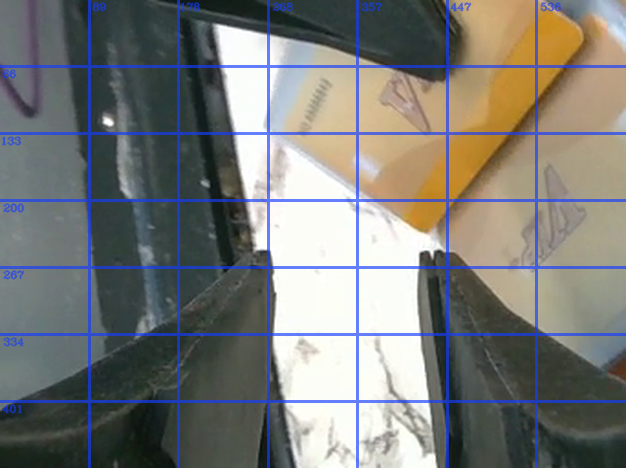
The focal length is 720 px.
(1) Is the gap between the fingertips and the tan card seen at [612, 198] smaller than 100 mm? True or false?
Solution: true
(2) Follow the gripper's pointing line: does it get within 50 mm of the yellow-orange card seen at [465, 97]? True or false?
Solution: true
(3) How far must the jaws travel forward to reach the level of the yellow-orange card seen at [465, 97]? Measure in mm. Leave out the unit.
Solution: 47
